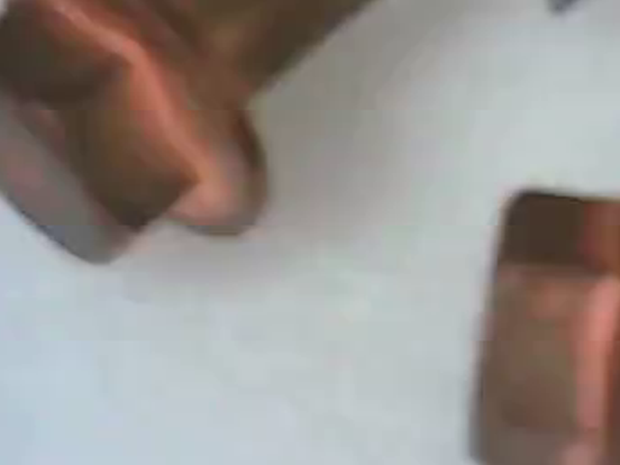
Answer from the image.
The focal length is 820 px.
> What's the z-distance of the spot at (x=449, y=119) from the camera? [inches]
5.4
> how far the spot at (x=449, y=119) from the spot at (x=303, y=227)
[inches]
1.2
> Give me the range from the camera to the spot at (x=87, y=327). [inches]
5.8
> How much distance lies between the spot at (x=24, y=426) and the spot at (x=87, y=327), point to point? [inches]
1.0
